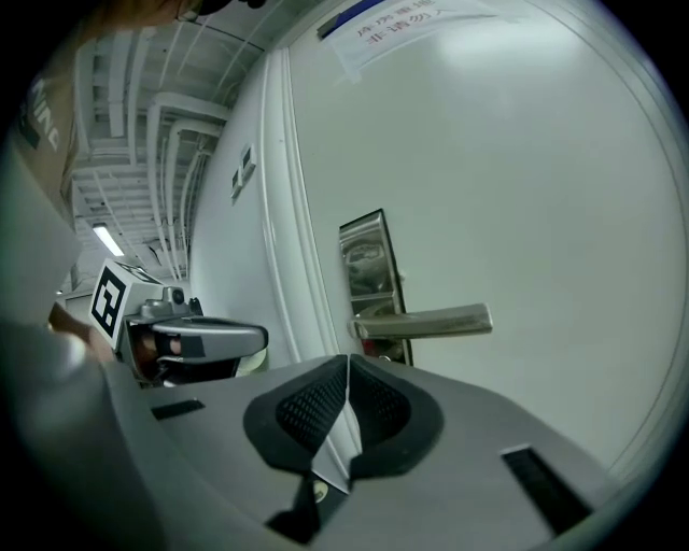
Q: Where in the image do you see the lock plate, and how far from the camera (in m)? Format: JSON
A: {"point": [370, 258], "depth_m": 0.199}
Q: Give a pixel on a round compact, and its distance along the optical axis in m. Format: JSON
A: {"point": null, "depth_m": null}
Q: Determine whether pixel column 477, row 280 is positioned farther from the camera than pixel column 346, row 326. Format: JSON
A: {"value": false}
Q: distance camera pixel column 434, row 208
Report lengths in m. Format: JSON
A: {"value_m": 0.155}
